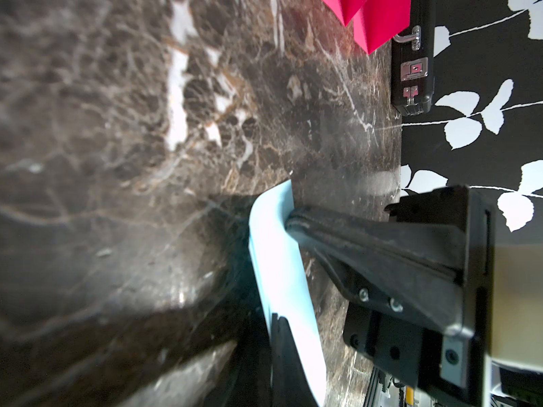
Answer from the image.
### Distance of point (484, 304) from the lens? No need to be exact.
9 cm.

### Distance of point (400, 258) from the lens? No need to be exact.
9 cm.

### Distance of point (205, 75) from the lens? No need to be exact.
7 cm.

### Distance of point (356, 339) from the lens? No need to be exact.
13 cm.

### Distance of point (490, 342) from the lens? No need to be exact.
9 cm.

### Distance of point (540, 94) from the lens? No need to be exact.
51 cm.

